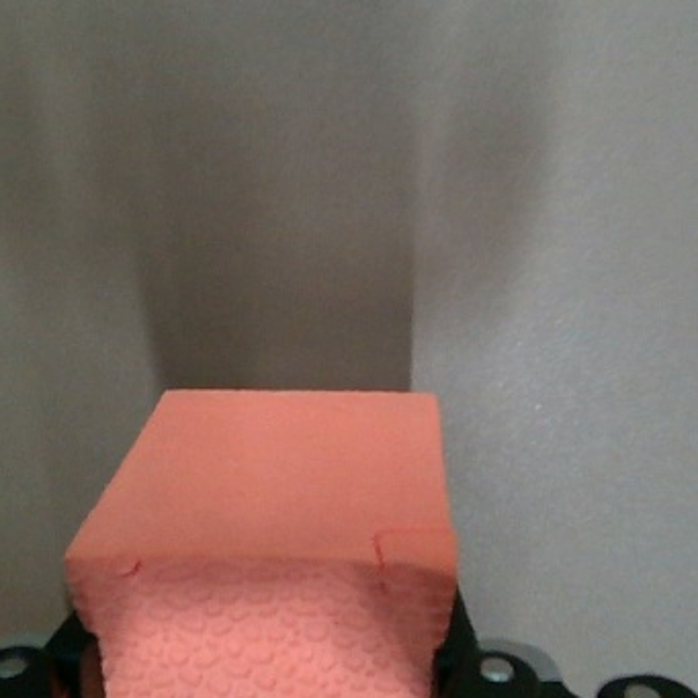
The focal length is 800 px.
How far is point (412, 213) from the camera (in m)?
0.194
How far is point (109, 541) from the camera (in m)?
0.122
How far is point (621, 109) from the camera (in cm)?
18.1
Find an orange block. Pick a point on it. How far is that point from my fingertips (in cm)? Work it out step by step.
Where the fingertips would meet: at (282, 621), depth ≈ 16.4 cm
Orange block: at (265, 557), depth ≈ 11.9 cm
Ahead = object depth − fingertip depth = 11.9 − 16.4 = -4.5 cm
Right of the fingertips ≈ 0.0 cm
Down from the fingertips ≈ -2.7 cm
Distance = √(ahead² + right² + down²) = √((-4.5)² + 0.0² + (-2.7)²) = 5.2 cm
